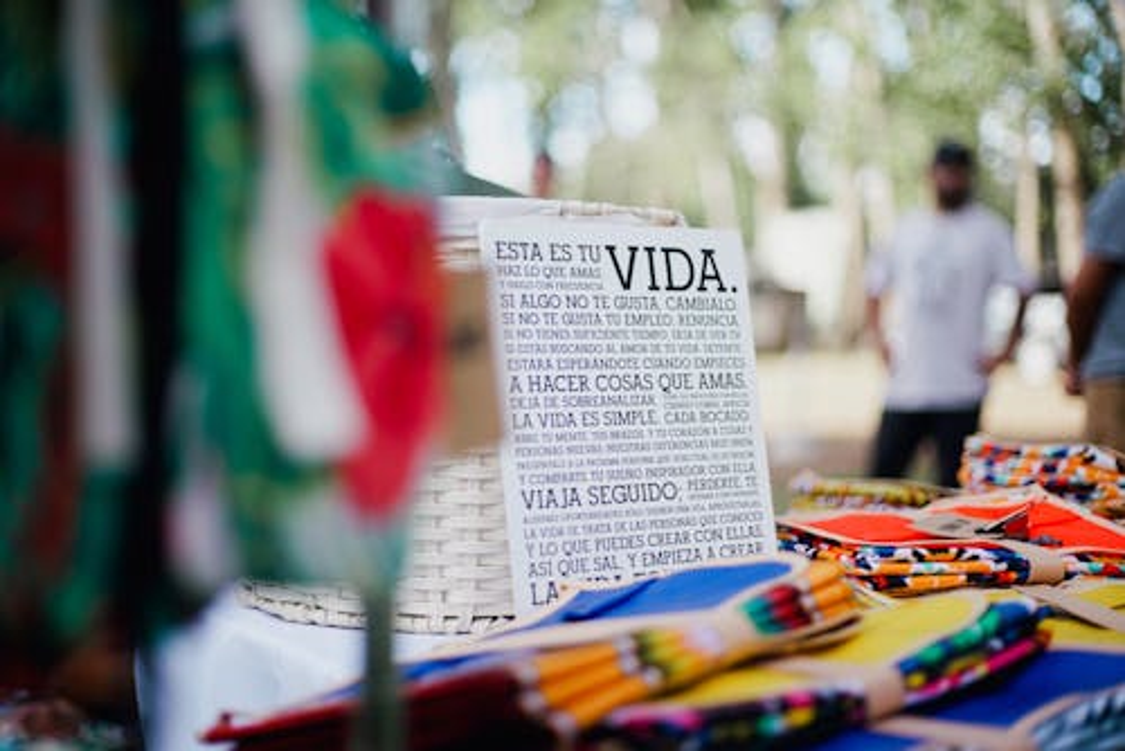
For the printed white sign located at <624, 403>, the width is 0.22 meters.
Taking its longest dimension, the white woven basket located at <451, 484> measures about 0.39 meters.
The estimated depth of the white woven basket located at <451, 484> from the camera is 1.57 meters.
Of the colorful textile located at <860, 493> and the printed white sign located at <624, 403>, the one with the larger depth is the colorful textile.
